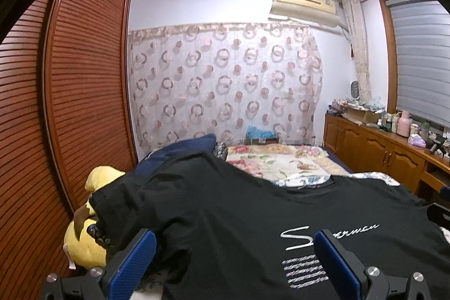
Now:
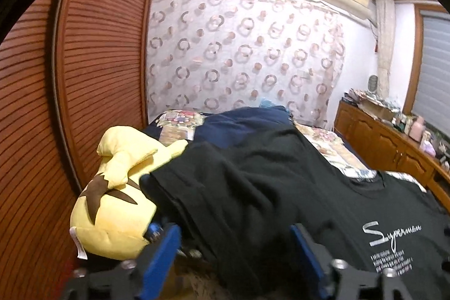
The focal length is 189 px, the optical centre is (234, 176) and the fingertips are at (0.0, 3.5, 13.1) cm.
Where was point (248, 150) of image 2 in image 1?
[152, 175]
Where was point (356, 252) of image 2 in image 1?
[257, 260]
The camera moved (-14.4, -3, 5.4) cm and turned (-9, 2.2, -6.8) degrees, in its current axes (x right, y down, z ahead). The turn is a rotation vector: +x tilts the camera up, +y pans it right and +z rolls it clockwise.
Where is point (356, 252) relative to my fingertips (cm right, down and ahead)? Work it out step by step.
In image 1: (257, 260)
Lens distortion: too large to triangulate
Depth ~ 18.4 cm
Right of the camera ~ 15.1 cm
Down from the camera ~ 9.4 cm
Offset = (right, down, depth) - fingertips = (15.1, 9.4, 18.4) - (0.0, 3.5, 13.1) = (15.1, 5.9, 5.3) cm
Between the fingers? no
